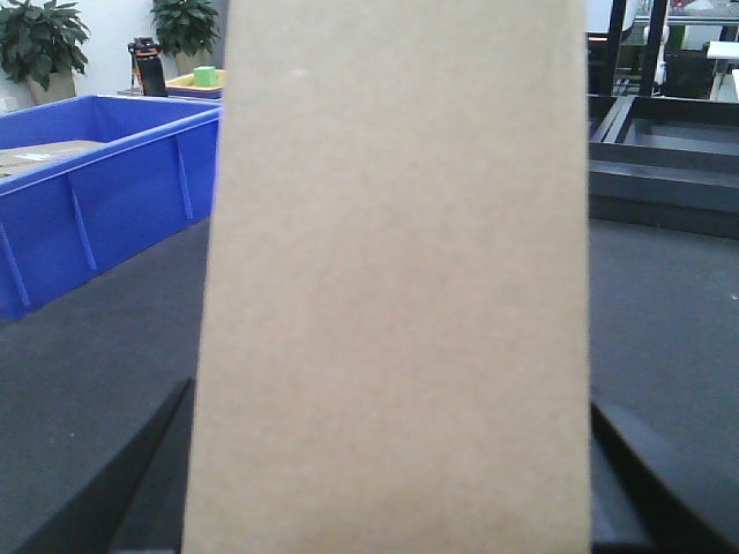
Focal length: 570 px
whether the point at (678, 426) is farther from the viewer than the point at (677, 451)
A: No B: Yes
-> B
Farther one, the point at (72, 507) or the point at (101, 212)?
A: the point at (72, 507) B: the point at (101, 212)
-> B
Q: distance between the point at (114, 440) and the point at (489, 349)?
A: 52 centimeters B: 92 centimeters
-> A
